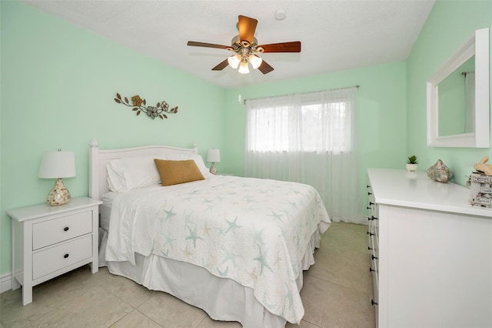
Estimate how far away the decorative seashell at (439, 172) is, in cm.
148.1
